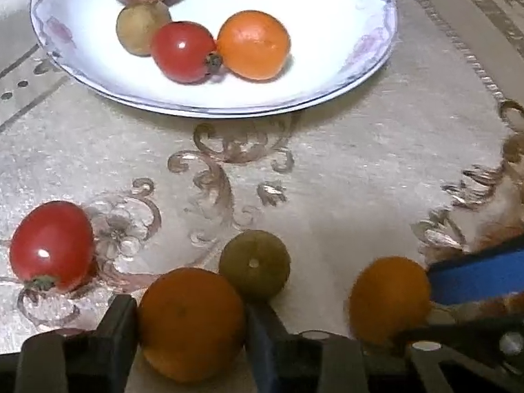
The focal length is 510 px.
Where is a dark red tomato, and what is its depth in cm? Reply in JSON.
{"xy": [54, 239], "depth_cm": 16.7}
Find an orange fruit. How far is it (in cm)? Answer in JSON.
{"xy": [192, 322], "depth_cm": 13.7}
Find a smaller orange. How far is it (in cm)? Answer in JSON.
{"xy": [391, 294], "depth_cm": 15.3}
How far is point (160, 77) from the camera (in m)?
0.233
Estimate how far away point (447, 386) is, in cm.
7.5
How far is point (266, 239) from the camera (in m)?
0.175
